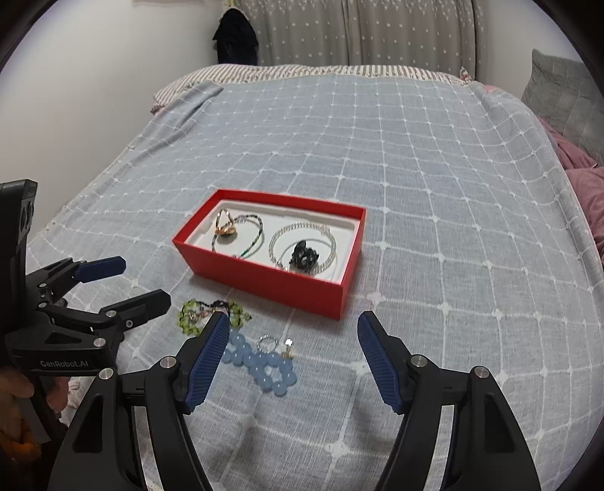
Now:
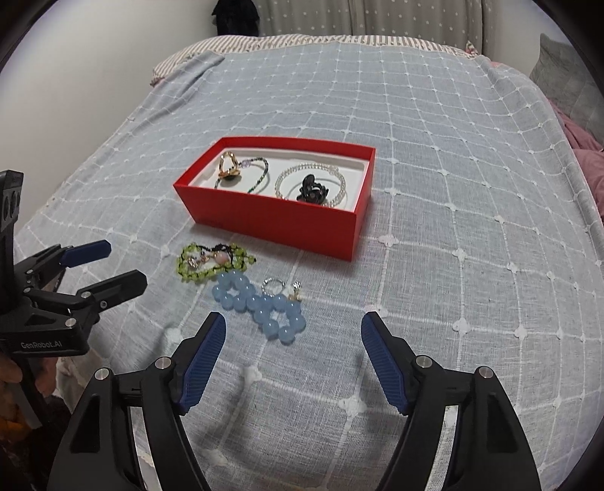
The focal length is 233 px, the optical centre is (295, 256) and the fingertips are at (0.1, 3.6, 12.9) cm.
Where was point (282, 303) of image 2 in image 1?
[275, 360]
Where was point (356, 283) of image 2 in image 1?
[343, 341]
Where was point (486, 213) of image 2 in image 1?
[474, 259]
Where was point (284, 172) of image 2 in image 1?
[278, 232]
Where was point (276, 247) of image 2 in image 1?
[269, 305]
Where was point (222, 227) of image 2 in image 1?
[220, 281]
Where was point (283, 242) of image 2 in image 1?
[277, 300]
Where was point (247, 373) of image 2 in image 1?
[245, 419]
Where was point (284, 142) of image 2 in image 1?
[278, 200]
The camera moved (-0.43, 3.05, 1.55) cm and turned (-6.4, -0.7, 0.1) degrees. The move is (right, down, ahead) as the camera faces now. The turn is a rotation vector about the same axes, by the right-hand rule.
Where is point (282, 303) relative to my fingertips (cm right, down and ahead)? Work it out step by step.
Same point in image 1: (275, 360)
Lens distortion: too large to triangulate
Depth ~ 17.3 cm
Right of the camera = (x - centre x) * depth / focal length = (282 - 295) * 17.3 / 233 = -1.0 cm
Down from the camera = (y - centre y) * depth / focal length = (303 - 256) * 17.3 / 233 = 3.5 cm
From the fingertips = (right, down, depth) - fingertips = (-1.0, 3.5, 17.3) - (0.1, 3.6, 12.9) = (-1.1, -0.1, 4.4) cm
Is that point where the fingertips would close? no
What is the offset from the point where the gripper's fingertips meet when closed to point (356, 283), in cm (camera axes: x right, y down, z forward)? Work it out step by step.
Same point in image 1: (343, 341)
Lens distortion: too large to triangulate
Depth ~ 17.8 cm
Right of the camera = (x - centre x) * depth / focal length = (356 - 295) * 17.8 / 233 = 4.7 cm
Down from the camera = (y - centre y) * depth / focal length = (283 - 256) * 17.8 / 233 = 2.1 cm
From the fingertips = (right, down, depth) - fingertips = (4.7, 2.1, 17.8) - (0.1, 3.6, 12.9) = (4.6, -1.5, 4.9) cm
Is that point where the fingertips would close? no
